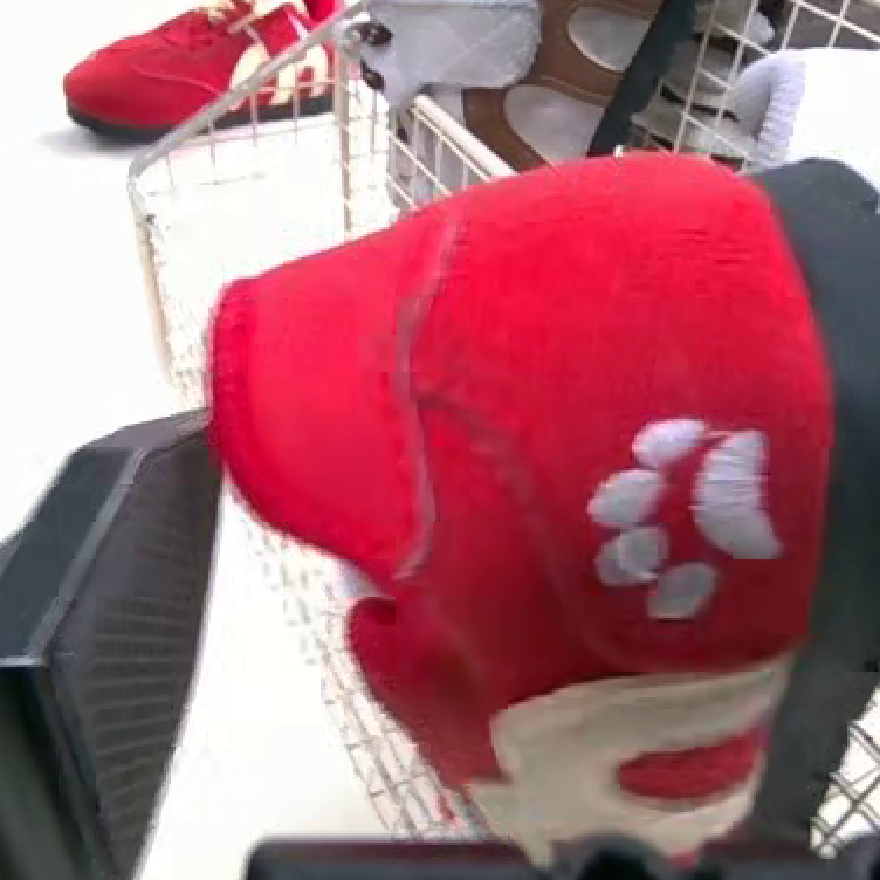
<question>Camera-relative depth: does the red shoe at [139, 87] move closer or farther to get to the red fabric at [431, 387]?</question>
<answer>closer</answer>
<question>The red fabric at [431, 387] stays where it is. Does the red shoe at [139, 87] need to be moved left or right to reach it?</question>
<answer>right</answer>
<question>Compared to the red shoe at [139, 87], which way vertically is the red fabric at [431, 387] in the image, down or up?</question>
<answer>down</answer>
<question>Would the red fabric at [431, 387] be too wide to fit between fingers spread 72 mm apart? Reply YES or NO.</question>
<answer>NO</answer>
